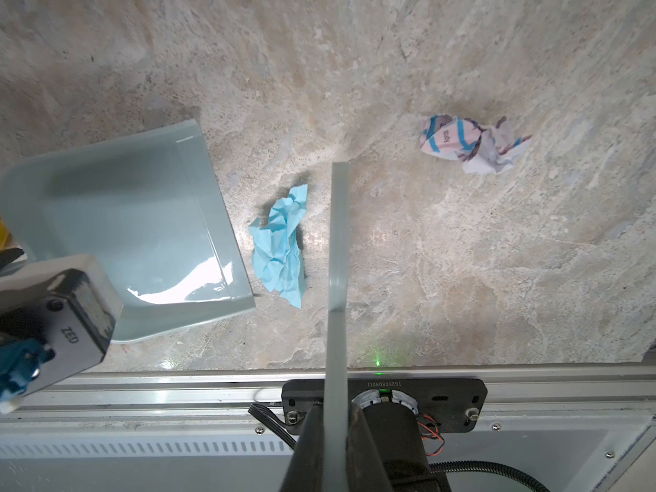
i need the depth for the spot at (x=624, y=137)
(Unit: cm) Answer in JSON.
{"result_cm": 17.6}
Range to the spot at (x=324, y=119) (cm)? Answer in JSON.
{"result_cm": 17.2}
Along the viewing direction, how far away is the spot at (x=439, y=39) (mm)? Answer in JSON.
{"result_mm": 156}
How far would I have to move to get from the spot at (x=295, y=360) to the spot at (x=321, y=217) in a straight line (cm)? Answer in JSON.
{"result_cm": 13.6}
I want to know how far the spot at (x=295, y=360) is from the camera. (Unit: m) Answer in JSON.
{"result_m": 0.256}
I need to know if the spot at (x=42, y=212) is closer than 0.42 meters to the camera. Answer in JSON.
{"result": true}
